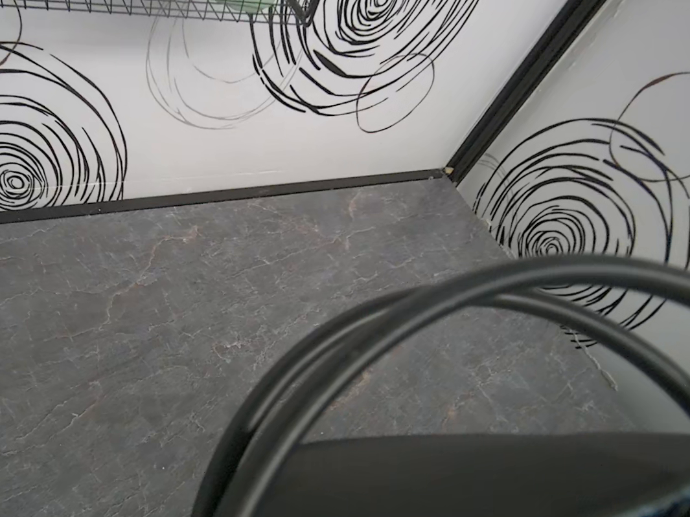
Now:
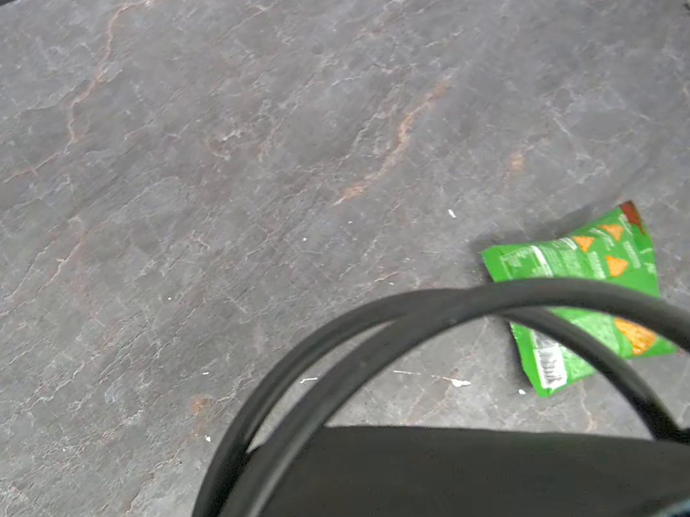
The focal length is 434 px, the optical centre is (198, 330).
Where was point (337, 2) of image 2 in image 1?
[321, 270]
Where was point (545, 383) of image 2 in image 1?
out of view
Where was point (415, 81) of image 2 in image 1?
hidden
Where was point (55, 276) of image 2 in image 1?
[66, 428]
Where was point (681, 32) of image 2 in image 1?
[562, 344]
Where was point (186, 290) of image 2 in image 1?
[178, 464]
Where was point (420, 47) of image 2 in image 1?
hidden
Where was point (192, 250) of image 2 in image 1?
[189, 430]
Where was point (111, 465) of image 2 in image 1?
out of view
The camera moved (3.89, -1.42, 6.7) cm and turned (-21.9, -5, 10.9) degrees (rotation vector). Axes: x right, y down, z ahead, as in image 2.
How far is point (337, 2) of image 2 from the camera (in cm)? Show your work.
Same point in image 1: (321, 270)
Lens distortion: small, but non-square pixels can throw off triangulation
Depth ≈ 45.1 cm
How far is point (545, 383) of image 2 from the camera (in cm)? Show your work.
Same point in image 1: out of view, so can't triangulate
Depth ≈ 36.9 cm
